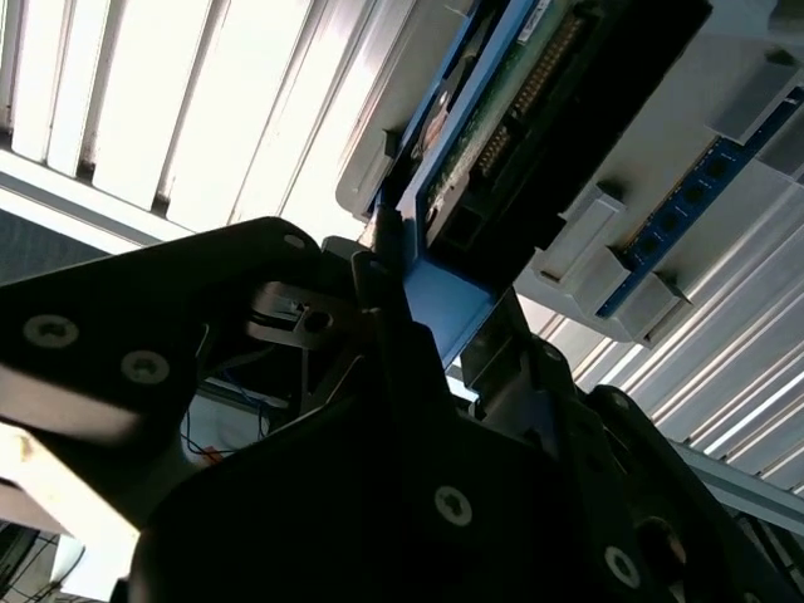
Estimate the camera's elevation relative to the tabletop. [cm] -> 25.3 centimetres.
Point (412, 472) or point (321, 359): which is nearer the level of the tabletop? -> Point (321, 359).
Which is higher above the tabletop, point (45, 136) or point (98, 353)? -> Point (98, 353).
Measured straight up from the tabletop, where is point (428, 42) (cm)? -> 0.0 centimetres.
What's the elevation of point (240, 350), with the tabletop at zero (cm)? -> 17.4 centimetres.
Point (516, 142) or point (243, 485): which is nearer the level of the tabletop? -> Point (516, 142).
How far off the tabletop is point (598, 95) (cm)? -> 15.2 centimetres.
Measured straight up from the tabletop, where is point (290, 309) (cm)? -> 16.7 centimetres.
